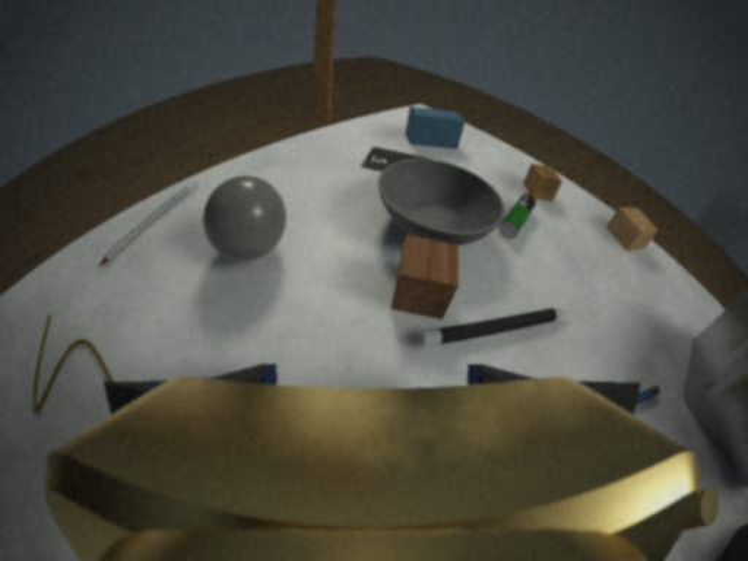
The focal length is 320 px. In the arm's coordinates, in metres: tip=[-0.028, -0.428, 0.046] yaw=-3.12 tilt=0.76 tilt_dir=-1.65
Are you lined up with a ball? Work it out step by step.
Ball: at (244, 218)
Where the gripper would land if lowered vertically: (367, 393)
Offset right in the picture ≈ -0.078 m
Offset up in the picture ≈ 0.082 m
Picture right, in the arm's axes = (cos(yaw), sin(yaw)) = (cos(-3.12), sin(-3.12)) = (-1.000, -0.022)
Picture up, in the arm's axes = (-sin(yaw), cos(yaw)) = (0.022, -1.000)
Move = offset right × picture right + offset up × picture up = -0.078 × (-1.000, -0.022) + 0.082 × (0.022, -1.000) = (0.080, -0.080) m
Target = tip + move = (-0.028, -0.428) + (0.080, -0.080) = (0.052, -0.508) m
Distance to move = √(0.080² + (-0.080)²) = 0.113 m
Lined up (within 0.02 m)? 0.113 ≥ 0.02, so no
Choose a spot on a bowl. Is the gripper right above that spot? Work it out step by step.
Bowl: at (440, 200)
Where the gripper would land if lowered vertically: (367, 393)
Offset right in the picture ≈ 0.064 m
Offset up in the picture ≈ 0.174 m
Picture right, in the arm's axes = (cos(yaw), sin(yaw)) = (cos(-3.12), sin(-3.12)) = (-1.000, -0.022)
Picture up, in the arm's axes = (-sin(yaw), cos(yaw)) = (0.022, -1.000)
Move = offset right × picture right + offset up × picture up = 0.064 × (-1.000, -0.022) + 0.174 × (0.022, -1.000) = (-0.060, -0.175) m
Target = tip + move = (-0.028, -0.428) + (-0.060, -0.175) = (-0.088, -0.603) m
Distance to move = √((-0.060)² + (-0.175)²) = 0.185 m
Lined up (within 0.02 m)? 0.185 ≥ 0.02, so no
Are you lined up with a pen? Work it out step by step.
Pen: at (487, 327)
Where the gripper would land if lowered vertically: (367, 393)
Offset right in the picture ≈ 0.073 m
Offset up in the picture ≈ 0.038 m
Picture right, in the arm's axes = (cos(yaw), sin(yaw)) = (cos(-3.12), sin(-3.12)) = (-1.000, -0.022)
Picture up, in the arm's axes = (-sin(yaw), cos(yaw)) = (0.022, -1.000)
Move = offset right × picture right + offset up × picture up = 0.073 × (-1.000, -0.022) + 0.038 × (0.022, -1.000) = (-0.072, -0.040) m
Target = tip + move = (-0.028, -0.428) + (-0.072, -0.040) = (-0.100, -0.468) m
Distance to move = √((-0.072)² + (-0.040)²) = 0.082 m
Lined up (within 0.02 m)? 0.082 ≥ 0.02, so no
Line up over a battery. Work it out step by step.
Battery: at (517, 216)
Where the gripper would land if lowered vertically: (367, 393)
Offset right in the picture ≈ 0.128 m
Offset up in the picture ≈ 0.147 m
Picture right, in the arm's axes = (cos(yaw), sin(yaw)) = (cos(-3.12), sin(-3.12)) = (-1.000, -0.022)
Picture up, in the arm's axes = (-sin(yaw), cos(yaw)) = (0.022, -1.000)
Move = offset right × picture right + offset up × picture up = 0.128 × (-1.000, -0.022) + 0.147 × (0.022, -1.000) = (-0.125, -0.150) m
Target = tip + move = (-0.028, -0.428) + (-0.125, -0.150) = (-0.153, -0.578) m
Distance to move = √((-0.125)² + (-0.150)²) = 0.195 m
Lined up before moving (within 0.02 m)? 0.195 ≥ 0.02, so no
